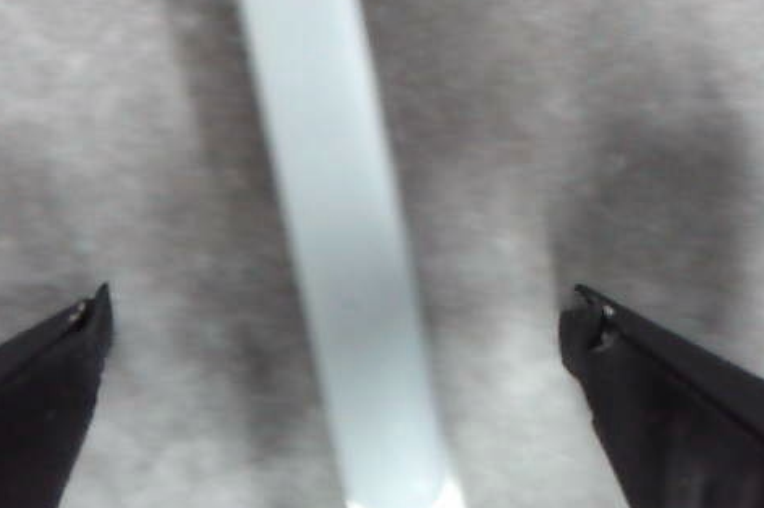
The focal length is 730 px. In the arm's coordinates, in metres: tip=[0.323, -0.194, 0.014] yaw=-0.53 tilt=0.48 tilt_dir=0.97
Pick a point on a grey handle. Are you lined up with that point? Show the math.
Grey handle: pixel (319, 182)
Going straight down, the gripper lands at: (340, 312)
Error right in the picture ≈ -0.004 m
Error up in the picture ≈ 0.023 m
Picture right, in the arm's axes = (cos(yaw), sin(yaw)) = (cos(-0.53), sin(-0.53)) = (0.863, -0.506)
Picture up, in the arm's axes = (-sin(yaw), cos(yaw)) = (0.506, 0.863)
Move = error right · picture right + error up · picture up = -0.004 · (0.863, -0.506) + 0.023 · (0.506, 0.863) = (0.008, 0.022) m
Target = tip + move = (0.323, -0.194) + (0.008, 0.022) = (0.331, -0.172) m
Length of the move = √(0.008² + 0.022²) = 0.023 m
Lined up (within 0.02 m)? 0.023 ≥ 0.02, so no
